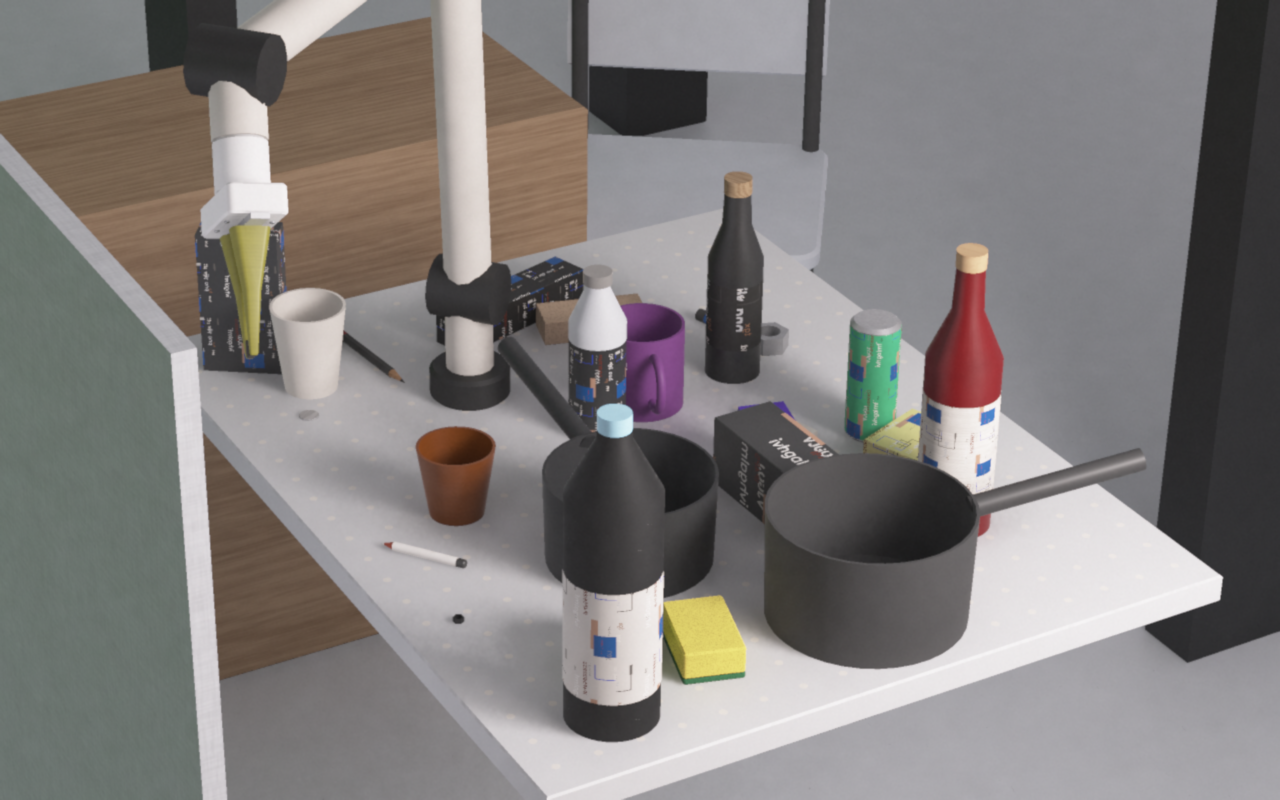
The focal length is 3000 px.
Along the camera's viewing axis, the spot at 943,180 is 5.90 meters out.
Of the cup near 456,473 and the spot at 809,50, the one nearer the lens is the cup near 456,473.
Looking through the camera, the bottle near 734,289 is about 3.17 meters away.
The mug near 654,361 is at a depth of 3.10 meters.
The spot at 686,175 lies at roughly 4.82 meters from the camera.
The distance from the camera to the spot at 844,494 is 2.89 meters.
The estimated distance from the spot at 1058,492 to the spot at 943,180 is 3.13 meters.
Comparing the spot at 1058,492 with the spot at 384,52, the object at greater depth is the spot at 384,52.
